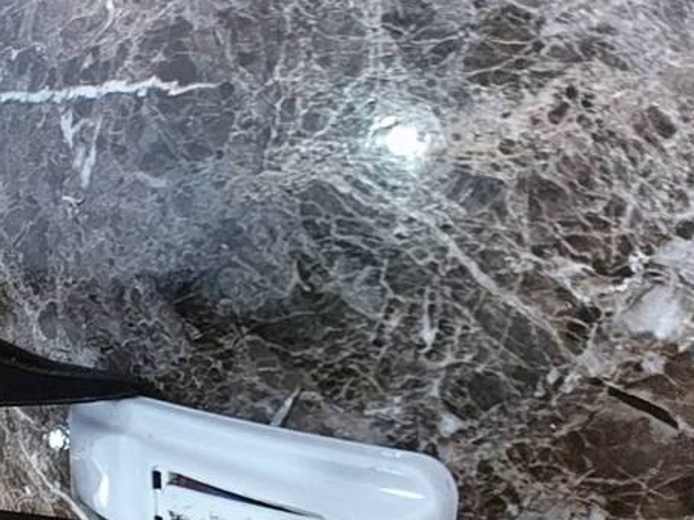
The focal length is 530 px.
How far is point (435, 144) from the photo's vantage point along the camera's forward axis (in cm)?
12.0

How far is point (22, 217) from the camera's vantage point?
0.694ft

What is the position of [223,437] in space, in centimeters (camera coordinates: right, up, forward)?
(-3.0, -4.4, 12.1)

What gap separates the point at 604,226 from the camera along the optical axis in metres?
0.10

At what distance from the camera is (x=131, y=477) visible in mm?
132

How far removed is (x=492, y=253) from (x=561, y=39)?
5.3 centimetres

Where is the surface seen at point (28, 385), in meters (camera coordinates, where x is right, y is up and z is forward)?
(-0.088, -0.034, 0.124)

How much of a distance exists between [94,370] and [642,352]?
0.15 metres

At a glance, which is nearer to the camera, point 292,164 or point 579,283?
point 579,283

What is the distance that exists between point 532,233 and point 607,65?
42 millimetres

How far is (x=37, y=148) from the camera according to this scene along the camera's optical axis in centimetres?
21.0

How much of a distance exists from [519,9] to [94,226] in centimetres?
15.9

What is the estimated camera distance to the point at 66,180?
19.3cm

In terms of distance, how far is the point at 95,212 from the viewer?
0.593 feet

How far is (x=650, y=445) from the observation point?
0.09 metres

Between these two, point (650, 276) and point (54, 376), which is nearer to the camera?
point (650, 276)

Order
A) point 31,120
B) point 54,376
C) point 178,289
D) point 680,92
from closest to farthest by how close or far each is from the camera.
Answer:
point 680,92
point 54,376
point 178,289
point 31,120

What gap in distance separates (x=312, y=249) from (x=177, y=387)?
0.06 metres

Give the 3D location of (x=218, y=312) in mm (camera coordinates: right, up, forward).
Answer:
(-37, -15, 147)

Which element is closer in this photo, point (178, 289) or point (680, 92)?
point (680, 92)

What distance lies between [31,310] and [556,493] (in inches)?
8.39

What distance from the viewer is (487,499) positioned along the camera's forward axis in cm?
10.7

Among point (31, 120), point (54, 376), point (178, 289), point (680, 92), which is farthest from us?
point (31, 120)
